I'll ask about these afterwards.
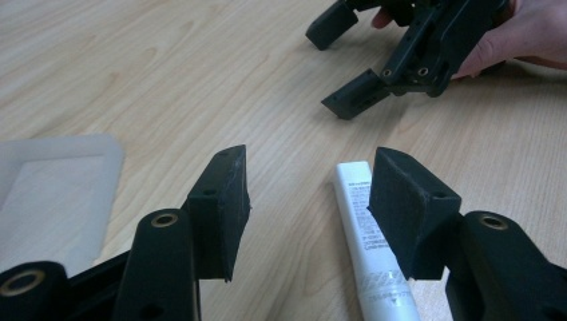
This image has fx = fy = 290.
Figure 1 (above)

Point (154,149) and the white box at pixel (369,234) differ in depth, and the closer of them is the white box at pixel (369,234).
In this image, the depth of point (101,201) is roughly 17.8 cm.
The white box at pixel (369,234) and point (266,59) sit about 17.4 cm from each other.
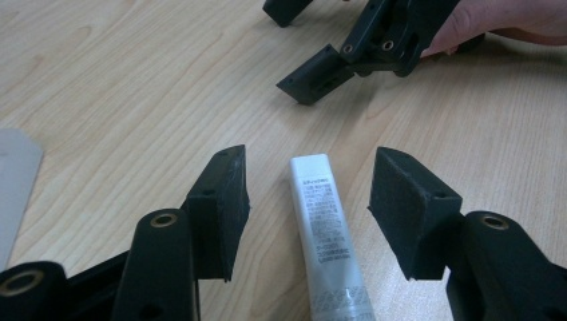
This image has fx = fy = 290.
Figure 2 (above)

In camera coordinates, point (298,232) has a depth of 14.4 cm.
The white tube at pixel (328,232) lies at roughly 12.3 cm from the camera.
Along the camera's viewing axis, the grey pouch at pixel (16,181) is 14.9 cm out.
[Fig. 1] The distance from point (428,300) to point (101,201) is 19.4 cm.
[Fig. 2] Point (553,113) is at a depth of 18.5 cm.
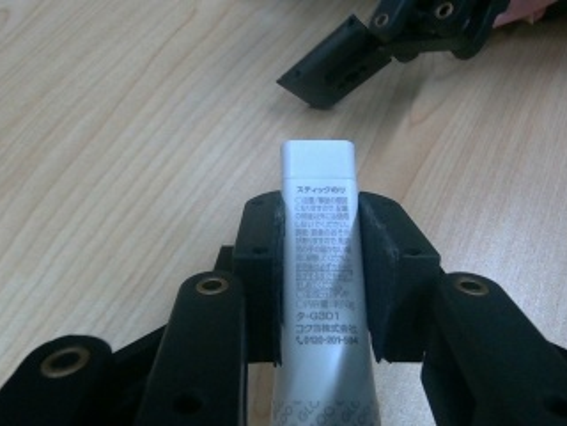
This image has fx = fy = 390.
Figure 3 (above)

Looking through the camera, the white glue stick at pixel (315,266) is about 9.0 cm away.
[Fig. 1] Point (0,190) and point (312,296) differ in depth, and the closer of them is point (312,296).
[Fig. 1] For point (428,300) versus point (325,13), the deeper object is point (325,13).
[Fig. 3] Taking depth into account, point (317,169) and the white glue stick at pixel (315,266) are 2.5 cm apart.
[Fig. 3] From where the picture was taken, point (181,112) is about 17.2 cm away.
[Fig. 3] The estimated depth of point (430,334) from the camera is 7.5 cm.
